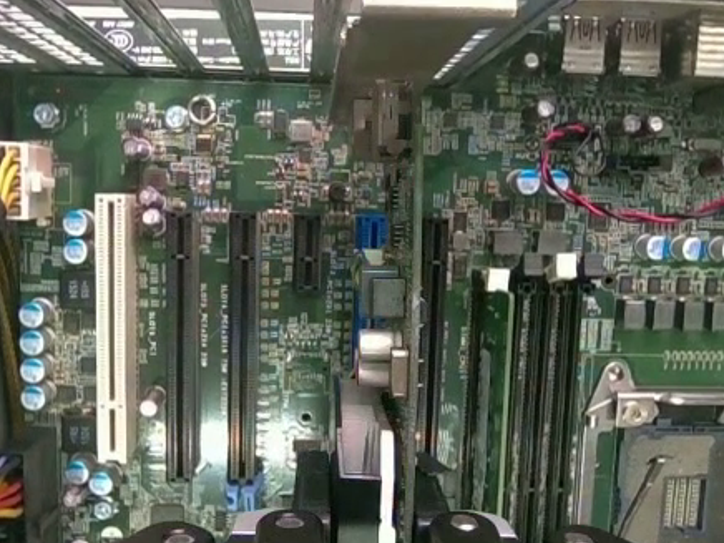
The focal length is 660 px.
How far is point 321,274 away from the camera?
0.22 metres

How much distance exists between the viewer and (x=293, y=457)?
0.734 ft

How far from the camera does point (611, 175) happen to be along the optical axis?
0.22m

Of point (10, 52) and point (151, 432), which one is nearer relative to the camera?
point (10, 52)

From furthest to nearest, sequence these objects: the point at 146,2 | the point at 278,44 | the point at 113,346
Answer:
the point at 113,346
the point at 278,44
the point at 146,2

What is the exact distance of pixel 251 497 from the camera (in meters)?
0.22

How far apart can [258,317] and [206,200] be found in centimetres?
4.2

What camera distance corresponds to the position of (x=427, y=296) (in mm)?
218

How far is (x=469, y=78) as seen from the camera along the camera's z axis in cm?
21.6

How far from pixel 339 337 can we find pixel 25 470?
0.347 ft

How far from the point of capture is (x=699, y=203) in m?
0.23

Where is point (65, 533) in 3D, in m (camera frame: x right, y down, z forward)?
(-0.101, 0.090, 0.218)

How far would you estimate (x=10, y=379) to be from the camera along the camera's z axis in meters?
0.21

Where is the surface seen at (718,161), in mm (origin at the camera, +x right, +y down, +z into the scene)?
(116, -36, 217)

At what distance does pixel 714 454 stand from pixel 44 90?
0.26 m

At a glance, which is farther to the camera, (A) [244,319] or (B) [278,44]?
(A) [244,319]

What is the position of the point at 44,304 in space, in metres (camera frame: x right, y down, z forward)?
(-0.103, 0.011, 0.207)

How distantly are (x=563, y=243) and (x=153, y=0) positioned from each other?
0.15m

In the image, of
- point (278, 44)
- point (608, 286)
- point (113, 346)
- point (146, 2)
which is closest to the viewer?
point (146, 2)

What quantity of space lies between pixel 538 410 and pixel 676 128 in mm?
107

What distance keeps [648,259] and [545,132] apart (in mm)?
57

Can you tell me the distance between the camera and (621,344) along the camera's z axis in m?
0.23

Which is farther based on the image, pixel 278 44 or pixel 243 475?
pixel 243 475
